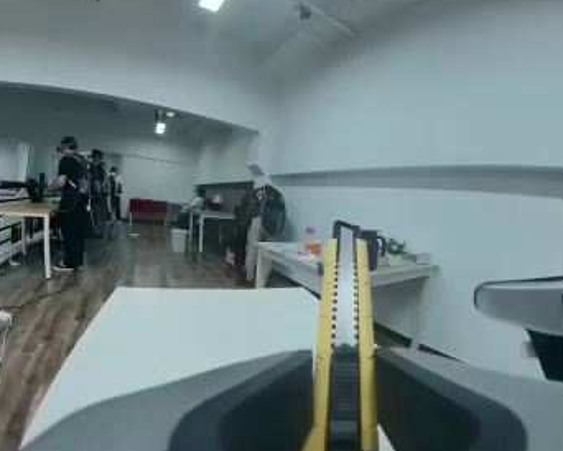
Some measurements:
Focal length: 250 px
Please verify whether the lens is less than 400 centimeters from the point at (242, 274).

Yes.

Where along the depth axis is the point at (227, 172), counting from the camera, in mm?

~4670 millimeters.

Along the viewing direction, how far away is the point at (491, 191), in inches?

~49.8 inches.

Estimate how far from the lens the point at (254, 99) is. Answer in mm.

~3303 millimeters.

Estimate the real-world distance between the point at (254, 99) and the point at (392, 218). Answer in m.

~2.552 meters.

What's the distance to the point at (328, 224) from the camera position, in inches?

~101.9 inches.

